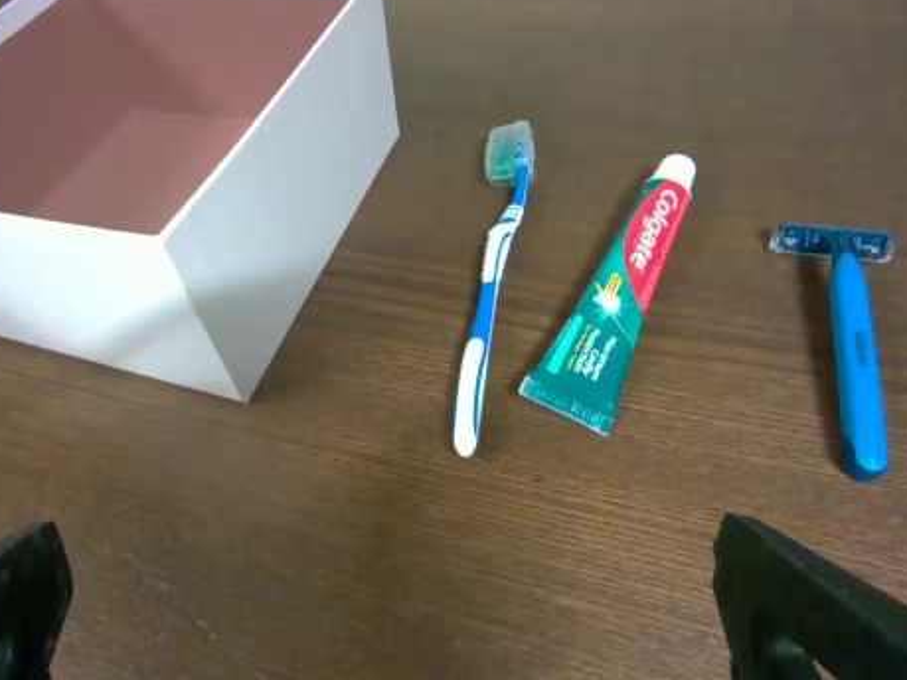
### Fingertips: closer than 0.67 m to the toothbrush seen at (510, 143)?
yes

